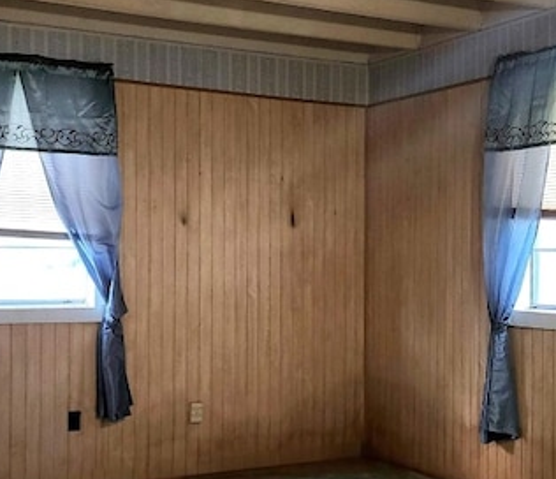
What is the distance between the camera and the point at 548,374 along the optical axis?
548cm

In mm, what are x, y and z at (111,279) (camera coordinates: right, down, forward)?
(-1007, 236, 6180)

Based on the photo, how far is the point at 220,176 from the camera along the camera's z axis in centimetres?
662

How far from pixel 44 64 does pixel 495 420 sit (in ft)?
11.0

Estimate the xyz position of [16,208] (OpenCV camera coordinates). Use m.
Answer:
(-1.54, -0.19, 6.02)

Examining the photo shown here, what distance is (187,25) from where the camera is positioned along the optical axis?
603 cm

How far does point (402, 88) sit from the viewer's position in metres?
6.75

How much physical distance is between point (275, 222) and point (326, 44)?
125 cm

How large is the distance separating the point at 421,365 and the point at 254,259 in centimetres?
131

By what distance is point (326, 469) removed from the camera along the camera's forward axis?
6.74 metres

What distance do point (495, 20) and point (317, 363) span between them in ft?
8.72

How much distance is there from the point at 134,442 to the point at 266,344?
42.0 inches

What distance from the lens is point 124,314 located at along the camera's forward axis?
20.6 feet

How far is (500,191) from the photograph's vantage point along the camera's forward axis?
18.7ft

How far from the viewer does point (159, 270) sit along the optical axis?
21.1 ft

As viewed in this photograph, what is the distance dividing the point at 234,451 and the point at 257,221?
1520 millimetres

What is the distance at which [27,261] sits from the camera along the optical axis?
6.11 metres

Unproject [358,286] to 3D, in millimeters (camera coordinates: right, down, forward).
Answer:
(572, 330, 7133)
